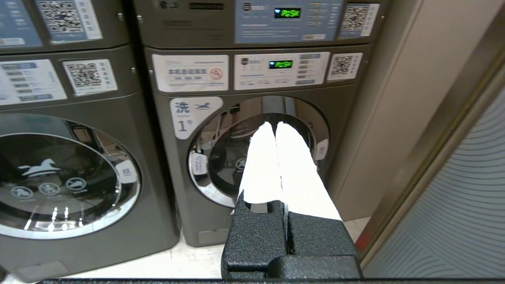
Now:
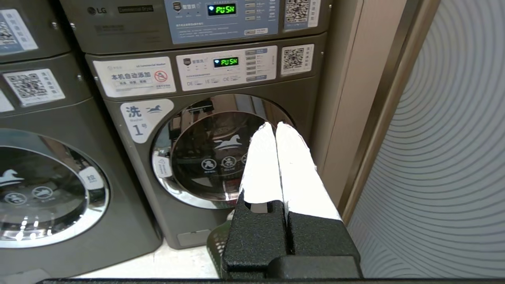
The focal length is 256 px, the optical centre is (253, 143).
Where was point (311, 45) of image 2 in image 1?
[360, 54]
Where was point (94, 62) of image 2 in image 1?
[154, 55]
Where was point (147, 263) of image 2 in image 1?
[164, 259]
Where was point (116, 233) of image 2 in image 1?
[139, 228]
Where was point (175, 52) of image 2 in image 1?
[235, 51]
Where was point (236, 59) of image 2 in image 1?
[290, 62]
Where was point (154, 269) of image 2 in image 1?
[170, 266]
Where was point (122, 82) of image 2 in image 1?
[178, 77]
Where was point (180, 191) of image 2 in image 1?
[210, 189]
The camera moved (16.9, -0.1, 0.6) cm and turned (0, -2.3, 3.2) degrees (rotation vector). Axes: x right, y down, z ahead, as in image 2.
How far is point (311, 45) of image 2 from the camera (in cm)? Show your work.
In image 1: (360, 54)
Lens distortion: small
Corrected for the turn = (360, 54) rotated by (0, 2.3, -3.2) degrees = (367, 46)
Shift in x = 367 − 311 = 56 px
Pixels from centre = 367 − 253 = 114 px
Depth = (focal length × move right − pixels from centre × move ahead) ÷ shift = (256 × 16.9 − 114 × 0.6) ÷ 56 = (4326.4 − 68.4) ÷ 56 = 4258 ÷ 56 = 76.0 cm
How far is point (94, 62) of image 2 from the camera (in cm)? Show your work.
In image 1: (154, 55)
Lens distortion: small
Corrected for the turn = (154, 55) rotated by (0, 2.3, -3.2) degrees = (161, 62)
Shift in x = 161 − 94 = 67 px
Pixels from centre = 161 − 253 = -92 px
Depth = (focal length × move right − pixels from centre × move ahead) ÷ shift = (256 × 16.9 − (-92) × 0.6) ÷ 67 = (4326.4 − (-55.2)) ÷ 67 = 4381.6 ÷ 67 = 65.4 cm
